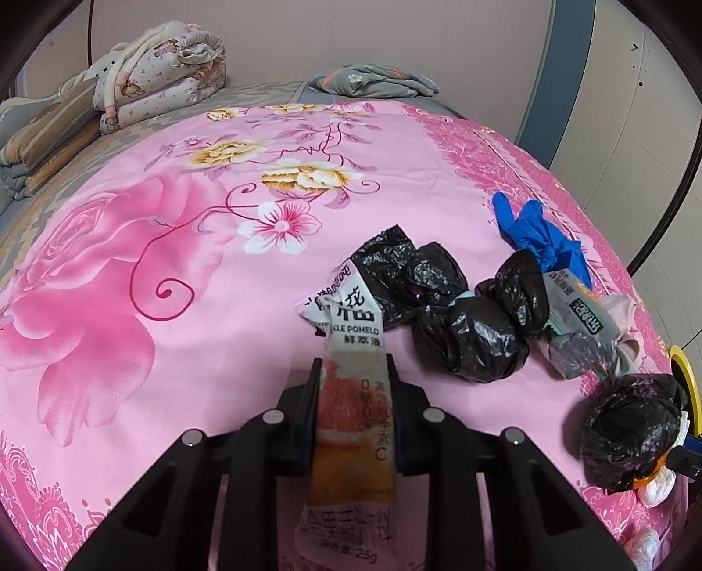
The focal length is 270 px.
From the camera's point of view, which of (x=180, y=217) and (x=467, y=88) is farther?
(x=467, y=88)

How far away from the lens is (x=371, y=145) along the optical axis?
0.318 m

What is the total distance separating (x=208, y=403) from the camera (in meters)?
0.111

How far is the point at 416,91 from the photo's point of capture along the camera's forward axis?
0.883m

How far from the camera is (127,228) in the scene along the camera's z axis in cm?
17.2

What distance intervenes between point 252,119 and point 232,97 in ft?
2.502

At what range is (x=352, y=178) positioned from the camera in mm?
243

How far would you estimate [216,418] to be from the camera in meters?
0.105

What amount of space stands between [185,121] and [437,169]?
52.6cm

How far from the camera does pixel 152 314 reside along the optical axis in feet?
0.456

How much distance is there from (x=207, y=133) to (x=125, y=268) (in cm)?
32.0

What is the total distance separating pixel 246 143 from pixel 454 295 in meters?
0.330

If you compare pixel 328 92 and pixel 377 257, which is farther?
pixel 328 92

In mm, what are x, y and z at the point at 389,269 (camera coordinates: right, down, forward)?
(23, -17, 155)

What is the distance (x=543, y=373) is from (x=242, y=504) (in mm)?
167

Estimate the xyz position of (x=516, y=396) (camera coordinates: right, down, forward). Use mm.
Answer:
(91, 54, 121)

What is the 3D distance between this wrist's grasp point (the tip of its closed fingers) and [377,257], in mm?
70

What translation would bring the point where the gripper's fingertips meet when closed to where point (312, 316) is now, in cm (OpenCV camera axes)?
(-2.1, -2.6, 1.4)

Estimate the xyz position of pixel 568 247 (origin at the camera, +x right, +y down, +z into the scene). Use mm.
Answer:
(186, -44, 171)

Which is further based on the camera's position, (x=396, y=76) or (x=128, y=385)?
(x=396, y=76)

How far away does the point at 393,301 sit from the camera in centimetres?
14.8

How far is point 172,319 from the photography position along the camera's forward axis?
0.141 m

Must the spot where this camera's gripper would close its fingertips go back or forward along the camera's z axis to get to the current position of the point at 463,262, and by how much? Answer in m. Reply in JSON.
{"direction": "forward", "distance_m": 0.057}

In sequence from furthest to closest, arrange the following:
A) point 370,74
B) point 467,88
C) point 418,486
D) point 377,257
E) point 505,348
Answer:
1. point 467,88
2. point 370,74
3. point 377,257
4. point 505,348
5. point 418,486

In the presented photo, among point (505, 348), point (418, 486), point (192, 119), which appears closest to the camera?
point (418, 486)

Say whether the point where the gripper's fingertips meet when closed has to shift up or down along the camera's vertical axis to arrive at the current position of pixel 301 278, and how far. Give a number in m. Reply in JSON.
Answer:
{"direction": "up", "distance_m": 0.048}

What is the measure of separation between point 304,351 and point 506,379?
0.114m
